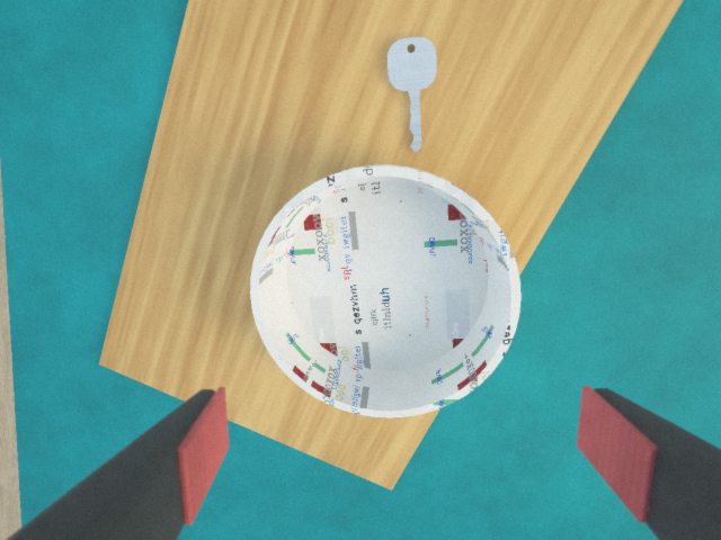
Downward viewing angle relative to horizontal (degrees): 71
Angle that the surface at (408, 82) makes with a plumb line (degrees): 90
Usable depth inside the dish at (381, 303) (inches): 1.3
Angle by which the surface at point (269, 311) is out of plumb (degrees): 5
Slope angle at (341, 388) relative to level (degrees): 85
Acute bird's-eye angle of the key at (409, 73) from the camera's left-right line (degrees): 85
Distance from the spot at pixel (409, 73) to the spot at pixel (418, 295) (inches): 4.7
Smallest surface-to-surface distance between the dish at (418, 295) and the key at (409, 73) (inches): 0.5
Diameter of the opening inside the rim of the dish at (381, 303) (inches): 5.1
